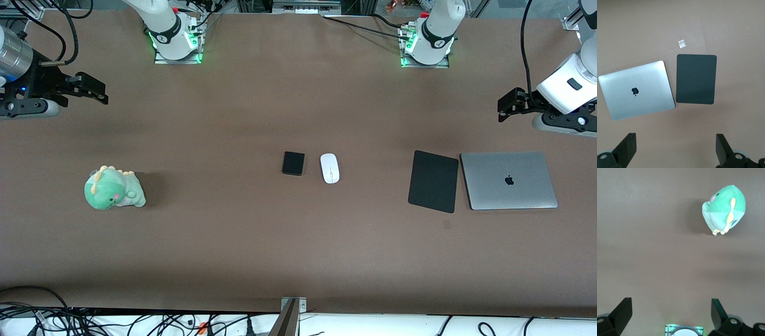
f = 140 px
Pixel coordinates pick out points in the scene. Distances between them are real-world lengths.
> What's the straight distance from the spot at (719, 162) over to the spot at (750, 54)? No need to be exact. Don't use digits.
twenty inches
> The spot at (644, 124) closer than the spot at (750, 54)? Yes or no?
no
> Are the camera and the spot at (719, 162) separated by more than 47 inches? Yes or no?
no
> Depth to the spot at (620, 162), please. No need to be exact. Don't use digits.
five inches
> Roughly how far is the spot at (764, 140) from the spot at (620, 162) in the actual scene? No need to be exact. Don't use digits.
twenty-five inches
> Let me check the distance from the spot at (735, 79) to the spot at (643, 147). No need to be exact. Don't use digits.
twenty inches
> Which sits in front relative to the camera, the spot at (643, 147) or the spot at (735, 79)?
the spot at (735, 79)
